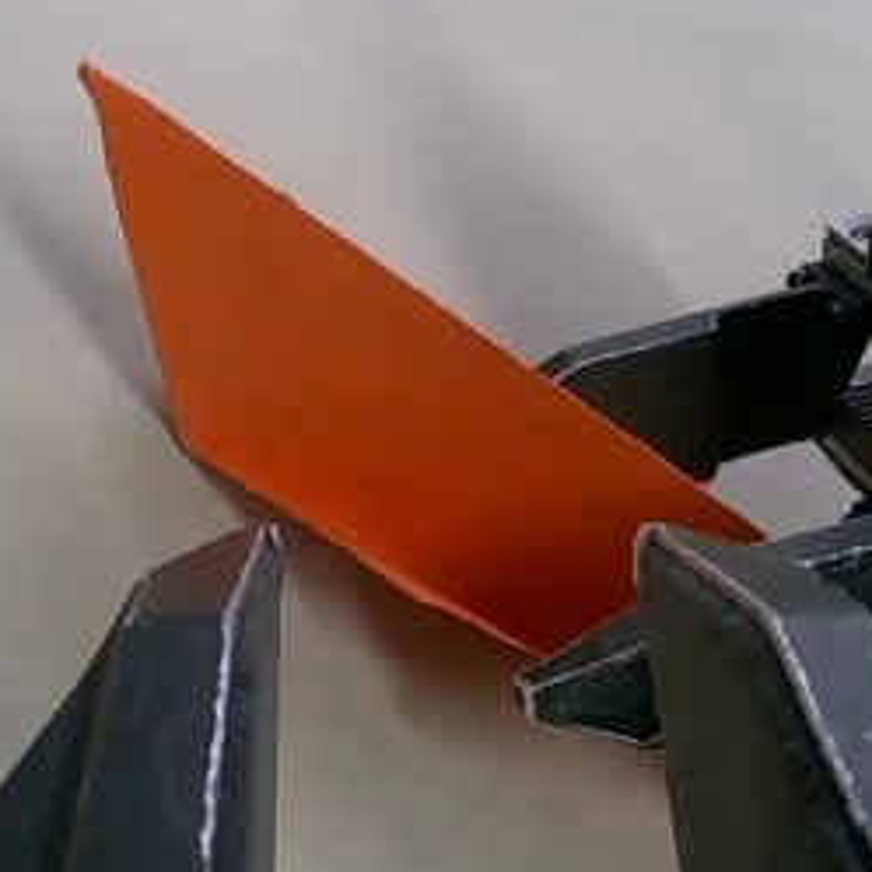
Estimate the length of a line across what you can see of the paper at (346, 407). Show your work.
Real span ~ 3.7 cm
Edge pixels: (279, 505), (425, 295)
Span in pixels = sqrt((425 - 279)**2 + (505 - 295)**2) = 256 px
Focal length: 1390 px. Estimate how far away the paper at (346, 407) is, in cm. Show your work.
Depth = focal length * real span / span in pixels = 1390 * 3.7 / 256 = 20.1 cm
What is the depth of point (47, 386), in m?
0.191
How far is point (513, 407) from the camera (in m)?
0.191
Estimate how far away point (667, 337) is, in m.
0.218
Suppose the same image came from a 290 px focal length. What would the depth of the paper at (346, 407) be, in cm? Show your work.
Depth = focal length * real span / span in pixels = 290 * 3.7 / 256 = 4.2 cm
